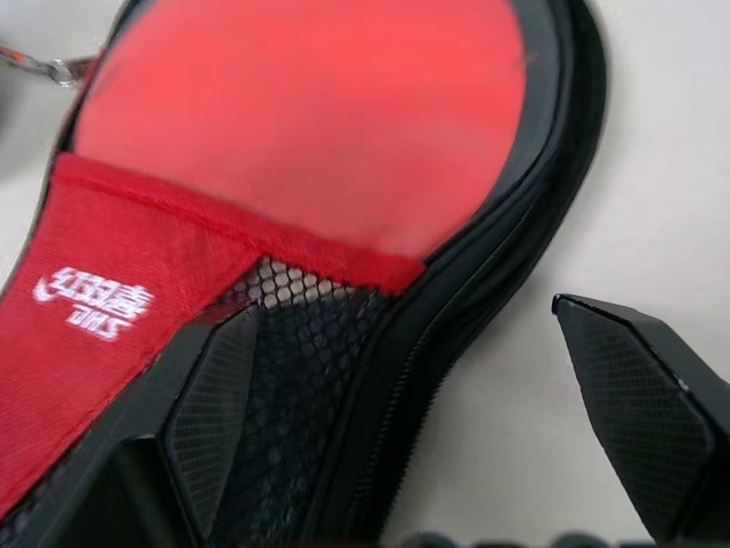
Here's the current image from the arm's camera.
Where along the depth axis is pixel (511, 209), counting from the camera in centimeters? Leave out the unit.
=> 11.9
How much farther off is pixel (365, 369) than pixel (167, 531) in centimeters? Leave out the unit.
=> 4.3
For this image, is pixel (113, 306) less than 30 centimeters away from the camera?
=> Yes
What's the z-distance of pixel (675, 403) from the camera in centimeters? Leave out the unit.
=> 6.5
